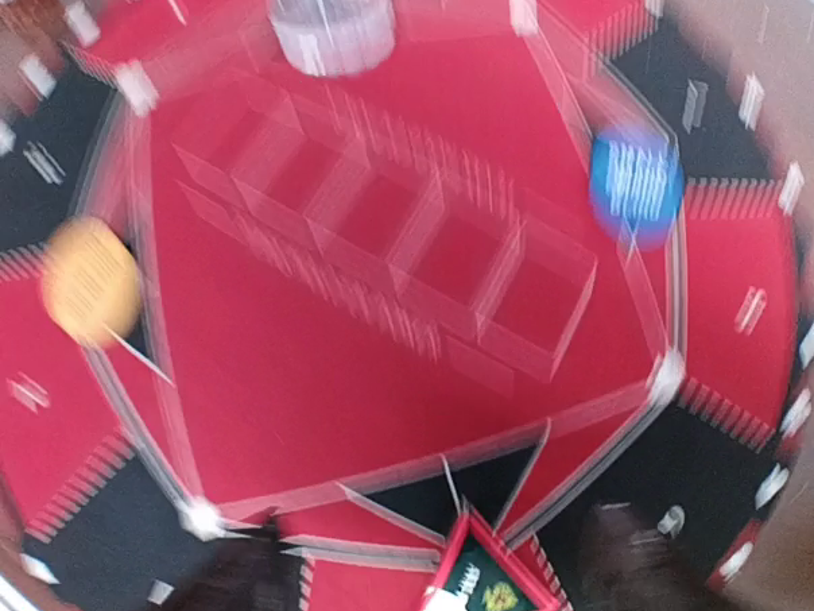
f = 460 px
From the wrist cam's point of view, where is the blue disc relative to the gripper's aim, horizontally and vertically (centimetres)? Return JSON. Use signs: + is left and down.
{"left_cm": -9.0, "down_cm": -5.9}
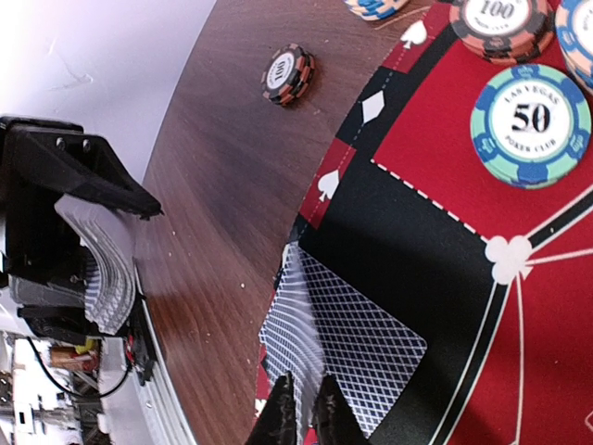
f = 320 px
From the wrist cam's point of view, where is the chip at pixel x=530, y=115 relative to the gripper's aim, horizontally and vertically (centimetres)? Return JSON. Use signs: + is left and down.
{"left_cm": -6.8, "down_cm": -8.6}
